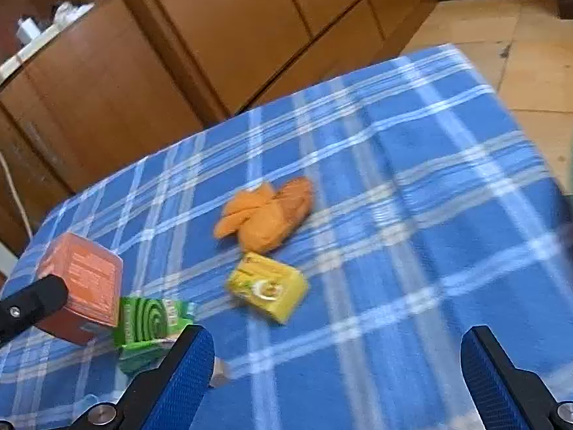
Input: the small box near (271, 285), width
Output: About 1.1 inches
